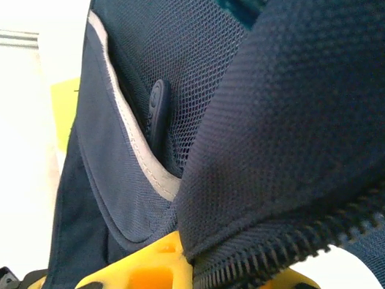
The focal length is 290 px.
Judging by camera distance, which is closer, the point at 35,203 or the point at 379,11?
the point at 379,11

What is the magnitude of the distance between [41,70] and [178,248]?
2.643 feet

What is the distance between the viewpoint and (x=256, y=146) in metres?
0.058

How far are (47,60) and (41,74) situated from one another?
12.2 centimetres

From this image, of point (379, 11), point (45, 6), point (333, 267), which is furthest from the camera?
point (45, 6)

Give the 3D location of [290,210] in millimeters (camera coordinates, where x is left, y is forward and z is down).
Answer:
(-19, 54, 13)

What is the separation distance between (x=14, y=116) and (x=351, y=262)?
76.9cm

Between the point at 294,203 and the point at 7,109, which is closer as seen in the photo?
the point at 294,203

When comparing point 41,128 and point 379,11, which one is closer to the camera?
point 379,11

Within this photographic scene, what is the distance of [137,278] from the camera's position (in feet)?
0.231

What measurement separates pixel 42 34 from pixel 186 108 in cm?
68.9

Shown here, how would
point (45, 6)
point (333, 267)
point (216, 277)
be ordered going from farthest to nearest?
point (45, 6)
point (333, 267)
point (216, 277)

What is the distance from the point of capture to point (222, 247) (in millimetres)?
66

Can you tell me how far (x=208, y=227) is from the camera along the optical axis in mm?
71

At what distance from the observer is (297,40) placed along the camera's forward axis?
49mm

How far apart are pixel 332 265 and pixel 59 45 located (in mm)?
590

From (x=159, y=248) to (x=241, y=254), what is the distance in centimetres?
2.8

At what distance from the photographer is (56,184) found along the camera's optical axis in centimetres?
74.7

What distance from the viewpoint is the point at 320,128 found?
0.050 metres

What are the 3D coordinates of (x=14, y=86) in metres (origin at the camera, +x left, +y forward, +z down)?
(0.440, 0.712, -0.143)

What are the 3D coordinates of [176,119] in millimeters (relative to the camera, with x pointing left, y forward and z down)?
(7, 119, -11)

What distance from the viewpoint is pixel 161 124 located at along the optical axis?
0.122 metres

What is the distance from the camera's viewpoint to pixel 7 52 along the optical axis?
708 mm
